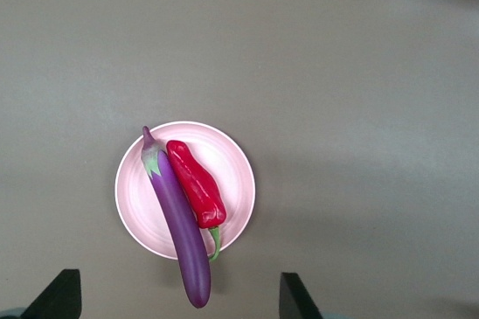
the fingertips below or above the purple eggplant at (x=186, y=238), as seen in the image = below
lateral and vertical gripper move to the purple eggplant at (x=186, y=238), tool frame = 1 cm left, 6 cm down
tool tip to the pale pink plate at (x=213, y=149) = 34 cm
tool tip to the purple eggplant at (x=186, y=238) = 29 cm
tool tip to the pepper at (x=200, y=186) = 30 cm
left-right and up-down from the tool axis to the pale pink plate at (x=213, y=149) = 3 cm right, 5 cm up
